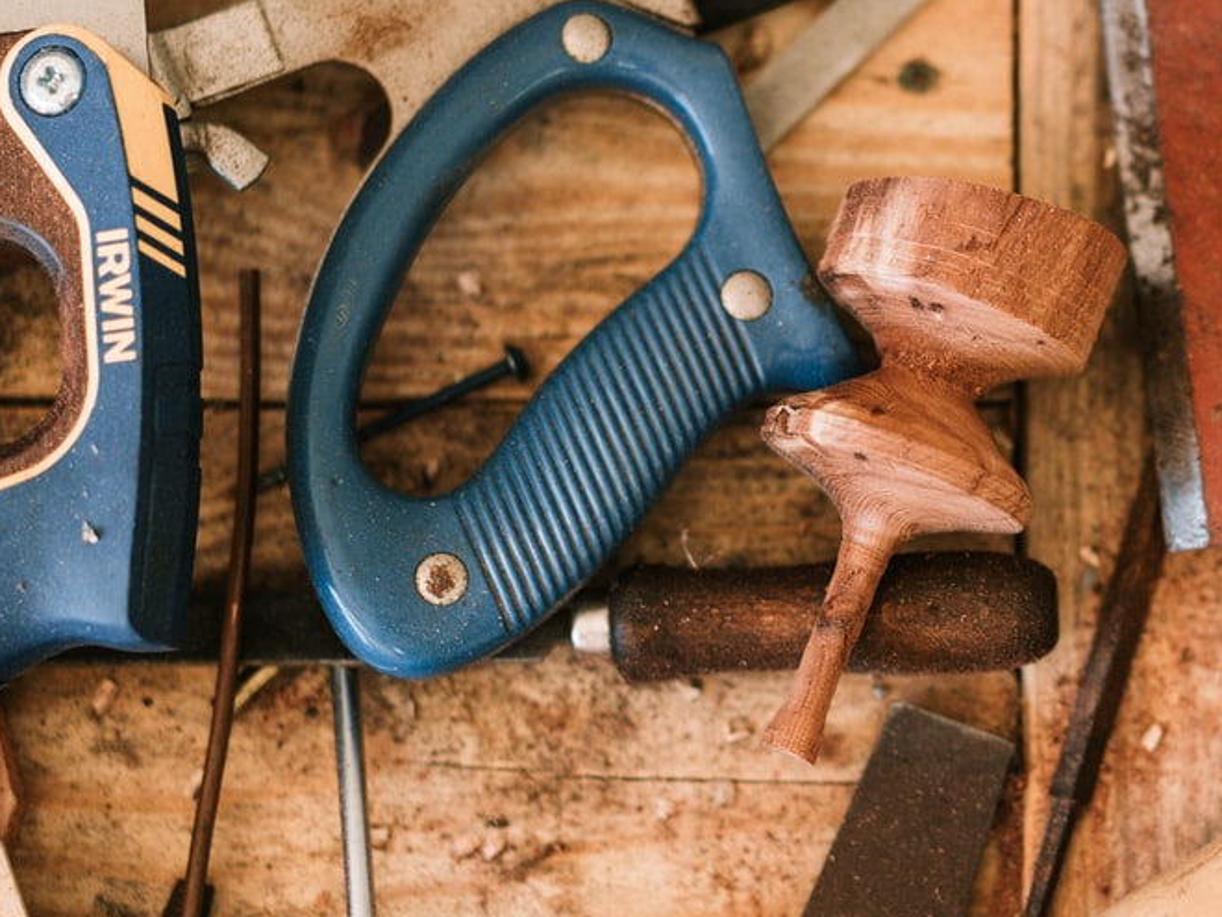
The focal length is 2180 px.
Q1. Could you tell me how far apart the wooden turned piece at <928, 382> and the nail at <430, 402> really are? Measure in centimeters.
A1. 10.5

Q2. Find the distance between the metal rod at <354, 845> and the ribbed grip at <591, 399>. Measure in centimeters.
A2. 9.8

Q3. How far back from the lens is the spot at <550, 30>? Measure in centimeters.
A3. 41.4

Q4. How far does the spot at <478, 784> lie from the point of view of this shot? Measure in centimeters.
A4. 43.1

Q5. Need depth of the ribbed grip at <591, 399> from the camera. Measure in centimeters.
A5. 40.6

